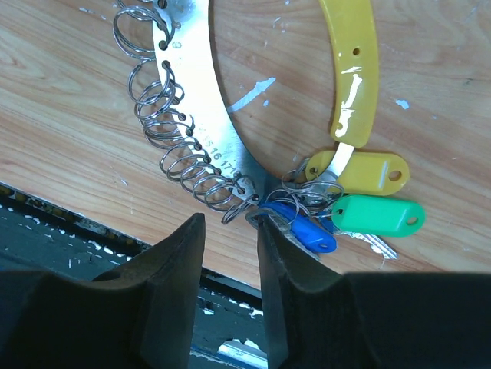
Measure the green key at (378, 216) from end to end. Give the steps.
Actual size ≈ 4.8 cm
Edge pixels: (332, 211), (424, 221)
Apparent size = √((424 − 332)² + (221 − 211)²) = 93 px
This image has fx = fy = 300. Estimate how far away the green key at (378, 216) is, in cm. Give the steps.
Depth = focal length × actual size / apparent size = 300 × 4.8 / 93 = 15.5 cm
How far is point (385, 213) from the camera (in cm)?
15.2
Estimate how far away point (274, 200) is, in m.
0.157
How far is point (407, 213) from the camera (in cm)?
15.1
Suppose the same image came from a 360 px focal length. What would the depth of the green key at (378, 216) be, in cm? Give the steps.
Depth = focal length × actual size / apparent size = 360 × 4.8 / 93 = 18.6 cm
